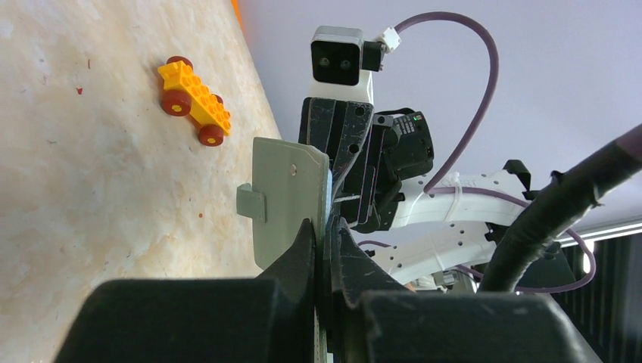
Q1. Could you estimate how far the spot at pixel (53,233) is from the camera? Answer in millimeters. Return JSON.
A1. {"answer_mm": 192}

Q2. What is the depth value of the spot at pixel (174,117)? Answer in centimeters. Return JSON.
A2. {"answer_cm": 34.6}

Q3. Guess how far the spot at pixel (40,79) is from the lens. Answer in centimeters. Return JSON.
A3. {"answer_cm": 20.8}

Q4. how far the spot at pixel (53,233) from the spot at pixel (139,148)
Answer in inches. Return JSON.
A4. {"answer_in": 4.3}

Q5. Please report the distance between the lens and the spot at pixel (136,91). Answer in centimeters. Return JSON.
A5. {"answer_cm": 29.6}

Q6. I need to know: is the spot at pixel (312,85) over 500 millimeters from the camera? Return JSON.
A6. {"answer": false}

